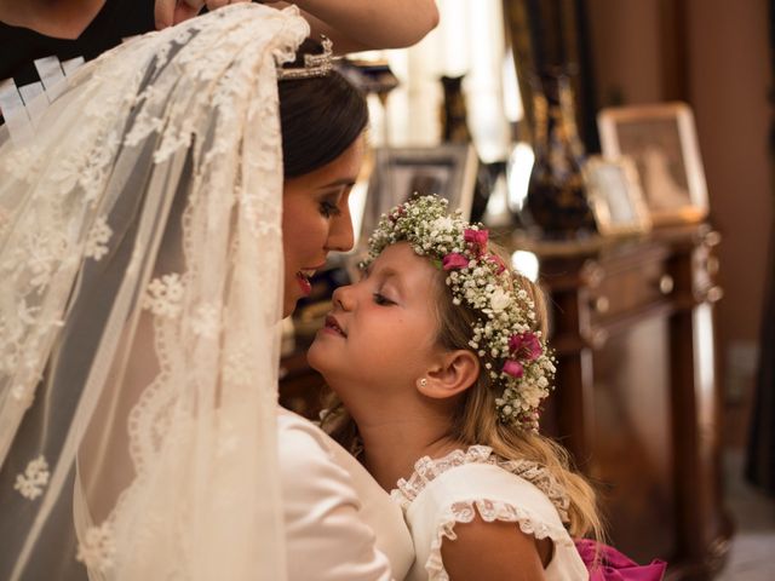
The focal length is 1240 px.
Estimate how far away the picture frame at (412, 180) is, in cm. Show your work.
Edge pixels: (366, 195), (473, 194)
Actual size ≈ 27.3 cm
Size in the image = sqrt((473 - 366)^2 + (195 - 194)^2) = 107 px
Depth = focal length * actual size / size in the image = 1240 * 27.3 / 107 = 316.4 cm
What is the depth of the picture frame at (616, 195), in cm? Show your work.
Edge pixels: (598, 155), (622, 235)
Actual size ≈ 26.9 cm
Size in the image = sqrt((622 - 598)^2 + (235 - 155)^2) = 84 px
Depth = focal length * actual size / size in the image = 1240 * 26.9 / 84 = 397.1 cm
